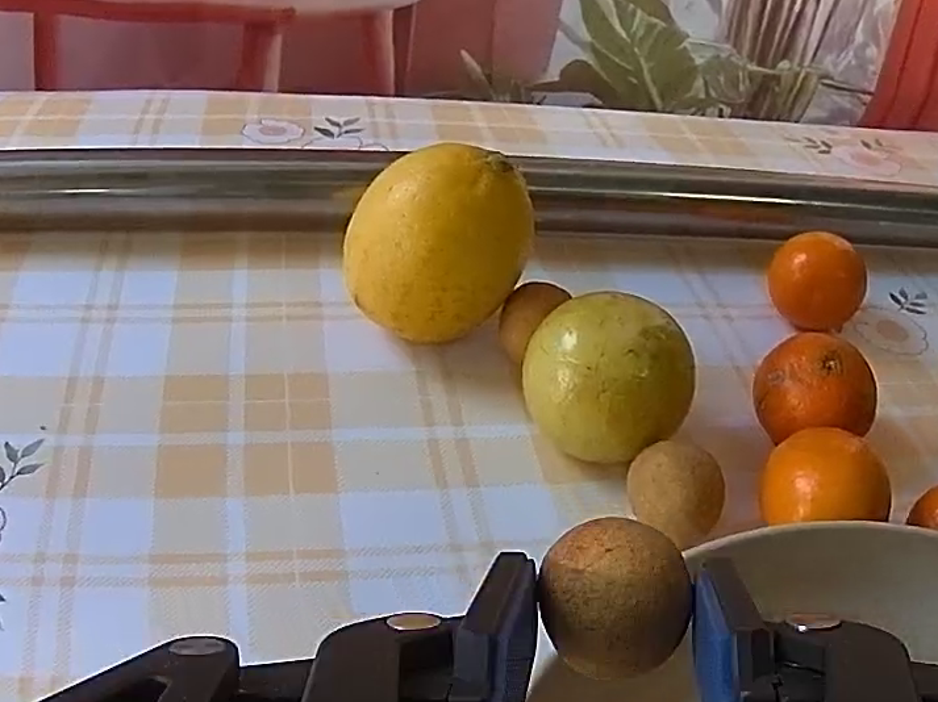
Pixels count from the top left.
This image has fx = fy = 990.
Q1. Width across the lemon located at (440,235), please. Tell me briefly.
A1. 5.2 cm or so.

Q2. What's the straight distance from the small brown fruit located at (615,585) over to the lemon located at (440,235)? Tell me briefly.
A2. 15.7 cm or so.

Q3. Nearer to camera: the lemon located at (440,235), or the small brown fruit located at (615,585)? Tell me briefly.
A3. Closer: the small brown fruit

